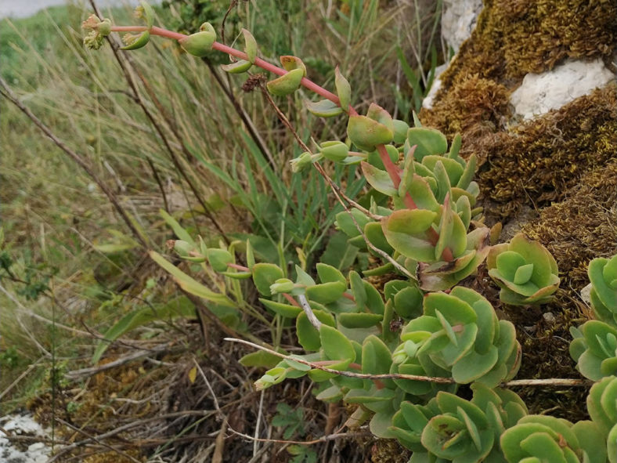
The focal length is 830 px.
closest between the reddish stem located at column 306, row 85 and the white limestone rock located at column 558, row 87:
The reddish stem.
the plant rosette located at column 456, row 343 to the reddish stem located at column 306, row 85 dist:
14 centimetres.
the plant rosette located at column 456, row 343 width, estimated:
5 centimetres.
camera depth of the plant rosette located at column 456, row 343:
36 centimetres.
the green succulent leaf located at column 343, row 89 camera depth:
39 centimetres.
